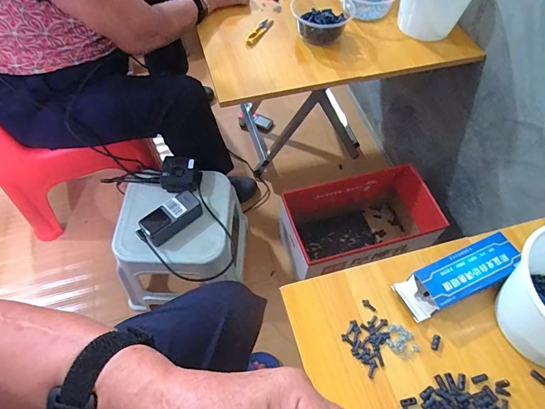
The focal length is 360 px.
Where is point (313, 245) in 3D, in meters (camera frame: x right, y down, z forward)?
(0.125, 0.125, 1.090)

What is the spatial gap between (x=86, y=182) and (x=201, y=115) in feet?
1.800

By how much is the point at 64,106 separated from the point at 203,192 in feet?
1.154

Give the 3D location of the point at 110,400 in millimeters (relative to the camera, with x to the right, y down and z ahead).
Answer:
(-98, 119, 219)

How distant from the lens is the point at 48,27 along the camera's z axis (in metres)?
0.724

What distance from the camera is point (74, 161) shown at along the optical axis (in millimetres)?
933

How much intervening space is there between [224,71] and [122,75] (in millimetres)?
258

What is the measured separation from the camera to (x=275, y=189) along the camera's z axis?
4.058ft

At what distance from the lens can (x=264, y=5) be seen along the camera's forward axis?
0.920 metres

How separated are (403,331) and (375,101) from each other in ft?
3.379

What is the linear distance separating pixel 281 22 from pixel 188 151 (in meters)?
0.393

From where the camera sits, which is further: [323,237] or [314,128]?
[314,128]

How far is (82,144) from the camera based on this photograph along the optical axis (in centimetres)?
89.0

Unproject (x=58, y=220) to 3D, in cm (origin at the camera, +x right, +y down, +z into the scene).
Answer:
(-68.6, 5.1, 116.5)

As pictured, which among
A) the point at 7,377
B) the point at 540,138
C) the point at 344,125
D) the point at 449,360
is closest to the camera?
the point at 7,377

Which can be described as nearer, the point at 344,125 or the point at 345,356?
the point at 345,356

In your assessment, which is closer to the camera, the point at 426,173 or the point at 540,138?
the point at 540,138

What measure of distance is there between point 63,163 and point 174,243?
39.7cm

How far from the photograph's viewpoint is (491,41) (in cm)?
78.6

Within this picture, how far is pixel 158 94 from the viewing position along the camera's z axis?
33.88 inches

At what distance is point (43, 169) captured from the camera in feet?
3.130

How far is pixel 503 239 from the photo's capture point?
0.512m

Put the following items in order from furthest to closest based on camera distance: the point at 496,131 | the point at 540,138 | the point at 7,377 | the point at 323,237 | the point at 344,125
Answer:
the point at 344,125 > the point at 323,237 > the point at 496,131 > the point at 540,138 > the point at 7,377
